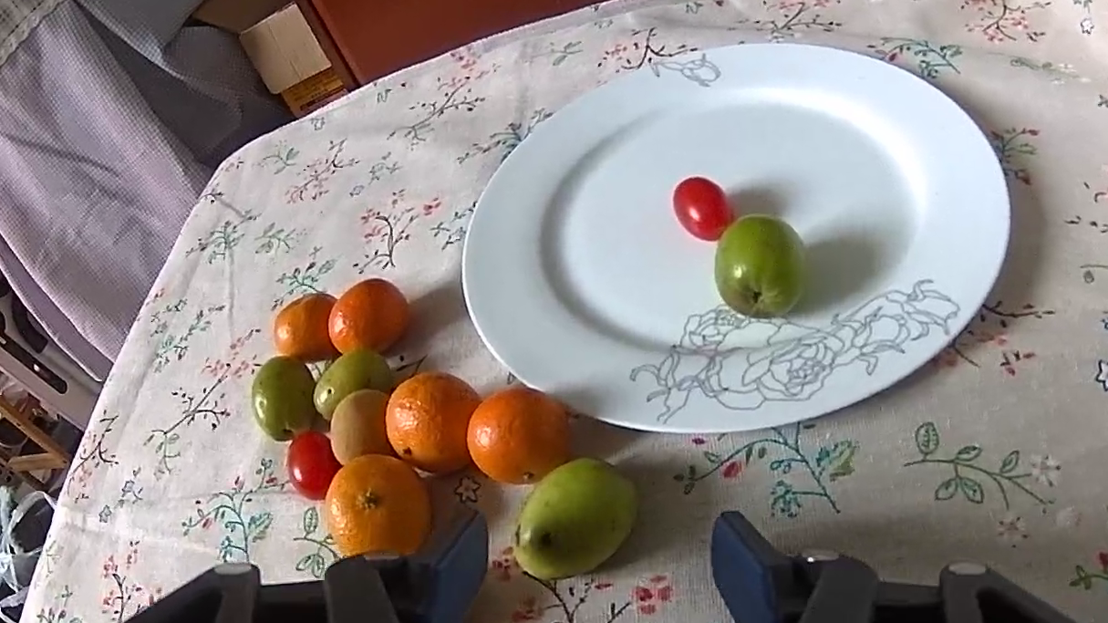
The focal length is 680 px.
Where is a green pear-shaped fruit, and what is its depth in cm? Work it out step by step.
Location: (574, 516)
Endpoints: (528, 575), (617, 469)
Apparent size = √((617 − 528)² + (575 − 469)²) = 138 px
Actual size ≈ 3.7 cm
Depth = focal length × actual size ÷ apparent size = 680 × 3.7 ÷ 138 = 18.2 cm
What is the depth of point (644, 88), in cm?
29.6
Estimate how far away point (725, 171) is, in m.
0.26
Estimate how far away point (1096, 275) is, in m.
0.18
